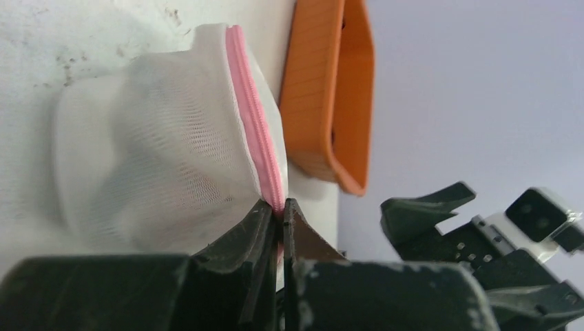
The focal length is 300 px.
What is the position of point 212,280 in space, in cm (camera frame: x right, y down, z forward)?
(-1.1, 1.6, 4.3)

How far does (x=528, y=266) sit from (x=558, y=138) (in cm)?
57.5

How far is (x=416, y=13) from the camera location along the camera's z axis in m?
0.81

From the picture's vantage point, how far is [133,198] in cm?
17.6

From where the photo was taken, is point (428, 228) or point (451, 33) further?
point (451, 33)

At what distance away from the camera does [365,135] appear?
0.67m

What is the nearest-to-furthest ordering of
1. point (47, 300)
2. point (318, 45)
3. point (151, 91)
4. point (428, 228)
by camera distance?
point (47, 300) < point (151, 91) < point (428, 228) < point (318, 45)

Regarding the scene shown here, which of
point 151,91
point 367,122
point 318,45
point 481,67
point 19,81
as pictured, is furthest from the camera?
point 481,67

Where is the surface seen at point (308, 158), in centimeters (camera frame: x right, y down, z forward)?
(2.9, -1.7, 47.2)

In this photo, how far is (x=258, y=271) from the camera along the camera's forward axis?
0.249 feet

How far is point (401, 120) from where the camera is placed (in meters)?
0.81

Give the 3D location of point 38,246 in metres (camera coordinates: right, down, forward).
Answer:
(-0.171, 0.052, 0.199)

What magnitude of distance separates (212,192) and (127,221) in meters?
0.07

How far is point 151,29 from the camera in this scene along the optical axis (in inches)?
10.95

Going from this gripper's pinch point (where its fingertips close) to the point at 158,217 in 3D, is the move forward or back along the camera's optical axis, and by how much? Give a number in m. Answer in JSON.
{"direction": "forward", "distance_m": 0.020}

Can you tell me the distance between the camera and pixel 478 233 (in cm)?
29.8

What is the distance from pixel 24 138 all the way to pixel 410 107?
80.1cm

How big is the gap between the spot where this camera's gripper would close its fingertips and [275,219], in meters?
0.02

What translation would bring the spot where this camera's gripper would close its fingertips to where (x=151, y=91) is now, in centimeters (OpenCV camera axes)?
(-7.4, -6.1, 2.0)

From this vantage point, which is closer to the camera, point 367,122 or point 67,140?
point 67,140

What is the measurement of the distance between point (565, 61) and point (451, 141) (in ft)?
0.92

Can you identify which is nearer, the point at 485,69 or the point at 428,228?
the point at 428,228

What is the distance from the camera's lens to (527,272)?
256 mm

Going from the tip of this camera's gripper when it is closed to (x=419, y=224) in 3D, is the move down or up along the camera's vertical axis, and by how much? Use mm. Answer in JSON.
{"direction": "down", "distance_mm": 38}

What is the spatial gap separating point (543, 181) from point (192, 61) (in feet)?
2.64

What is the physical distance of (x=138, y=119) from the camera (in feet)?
0.55

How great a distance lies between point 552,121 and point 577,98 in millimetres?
63
